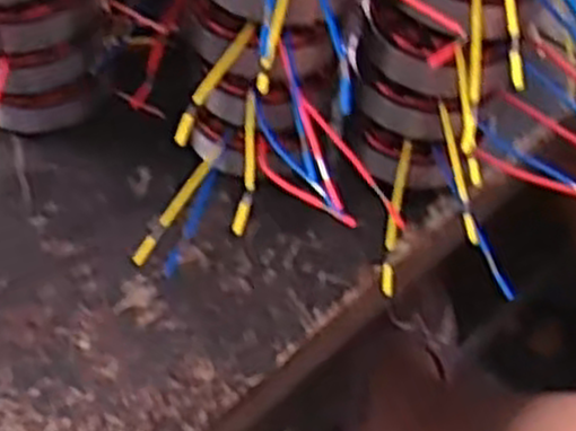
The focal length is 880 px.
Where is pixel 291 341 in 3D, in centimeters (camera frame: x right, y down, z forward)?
(0.2, 6.4, 46.4)

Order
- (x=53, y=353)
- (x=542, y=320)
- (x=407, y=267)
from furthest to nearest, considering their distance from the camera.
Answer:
(x=542, y=320) → (x=407, y=267) → (x=53, y=353)

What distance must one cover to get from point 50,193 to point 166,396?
145mm

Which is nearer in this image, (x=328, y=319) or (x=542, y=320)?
(x=328, y=319)

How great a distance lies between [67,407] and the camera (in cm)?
43.5

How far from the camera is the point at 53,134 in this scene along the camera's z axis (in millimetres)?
534

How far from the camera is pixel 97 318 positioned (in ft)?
1.526

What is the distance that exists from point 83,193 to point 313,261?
14.0 centimetres

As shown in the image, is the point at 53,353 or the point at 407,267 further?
the point at 407,267

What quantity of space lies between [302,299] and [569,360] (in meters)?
0.584

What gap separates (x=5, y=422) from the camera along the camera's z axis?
42.9 cm

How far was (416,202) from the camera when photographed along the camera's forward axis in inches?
20.71

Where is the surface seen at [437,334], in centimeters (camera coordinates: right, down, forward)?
(13.8, 10.9, 84.1)

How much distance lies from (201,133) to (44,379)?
16.0cm

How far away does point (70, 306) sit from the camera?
1.538ft

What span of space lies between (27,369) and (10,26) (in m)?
0.178

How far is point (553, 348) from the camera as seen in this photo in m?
0.980

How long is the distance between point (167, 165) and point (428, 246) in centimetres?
16.0

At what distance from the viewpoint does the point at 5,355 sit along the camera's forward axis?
1.475 ft

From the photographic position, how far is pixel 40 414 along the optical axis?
43.2 centimetres

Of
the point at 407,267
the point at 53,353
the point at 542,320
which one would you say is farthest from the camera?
the point at 542,320

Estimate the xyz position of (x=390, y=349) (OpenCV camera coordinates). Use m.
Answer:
(0.092, 0.119, 0.819)
